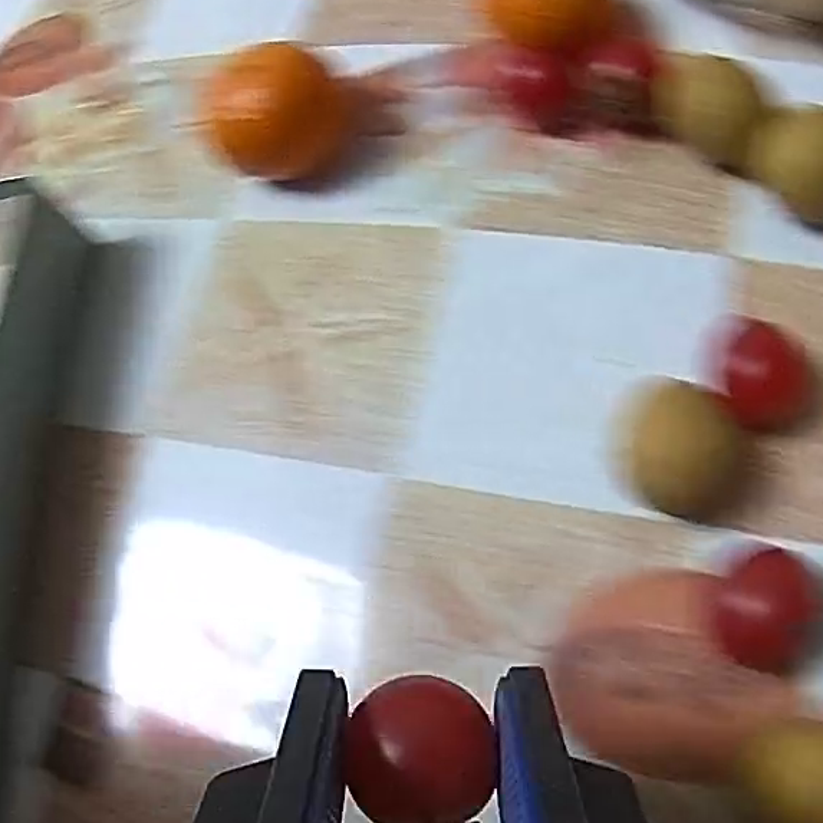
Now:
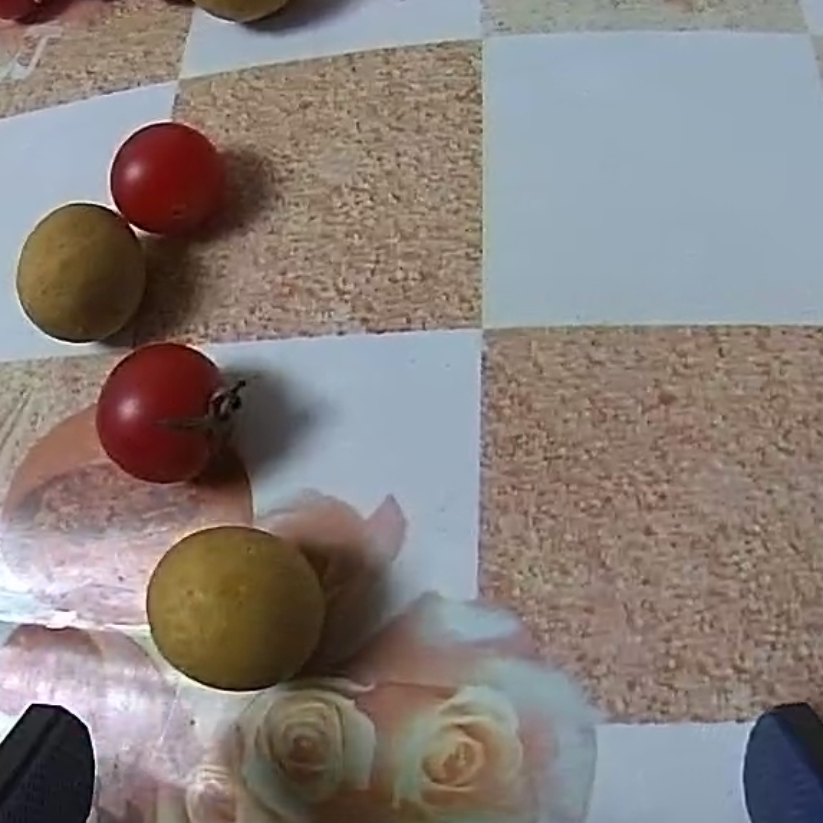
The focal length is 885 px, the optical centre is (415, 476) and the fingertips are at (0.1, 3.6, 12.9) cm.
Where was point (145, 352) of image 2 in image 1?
[761, 553]
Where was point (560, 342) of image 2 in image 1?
out of view
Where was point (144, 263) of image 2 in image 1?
[737, 453]
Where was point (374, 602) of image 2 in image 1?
out of view
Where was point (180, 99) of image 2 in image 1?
[746, 283]
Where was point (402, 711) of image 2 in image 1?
out of view
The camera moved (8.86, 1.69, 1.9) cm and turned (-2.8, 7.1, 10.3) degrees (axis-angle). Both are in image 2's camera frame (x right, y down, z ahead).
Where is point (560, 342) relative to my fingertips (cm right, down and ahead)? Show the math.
In image 1: out of view, so can't triangulate
Estimated depth ≈ 14.3 cm
Right of the camera = (x − centre x) × depth ÷ focal length = (560 − 415) × 14.3 ÷ 885 = 2.3 cm
Down from the camera = (y − centre y) × depth ÷ focal length = (342 − 476) × 14.3 ÷ 885 = -2.2 cm
From the fingertips = (right, down, depth) − fingertips = (2.3, -2.2, 14.3) − (0.1, 3.6, 12.9) = (2.2, -5.8, 1.4) cm
If I closed now, would that point be between the fingertips? no
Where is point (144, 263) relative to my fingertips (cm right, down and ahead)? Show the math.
In image 1: (737, 453)
Lens distortion: large, but it mostly cancels out here
With the camera's turn undone = (737, 453) rotated by (2.8, -7.1, -10.3) degrees = (606, 366)
Parallax in x = 606 − 144 = 462 px
Pixels from centre = 606 − 415 = 191 px
Depth = (focal length × move right − pixels from centre × move ahead) ÷ parallax = (885 × 8.86 − 191 × 1.9) ÷ 462 = (7841.1 − 362.9) ÷ 462 = 7478.2 ÷ 462 = 16.2 cm
Right of the camera ≈ -5.2 cm
Down from the camera ≈ -4.1 cm
From the fingertips = (right, down, depth) − fingertips = (-5.2, -4.1, 16.2) − (0.1, 3.6, 12.9) = (-5.3, -7.7, 3.3) cm
If I closed now, would that point be between the fingertips? no
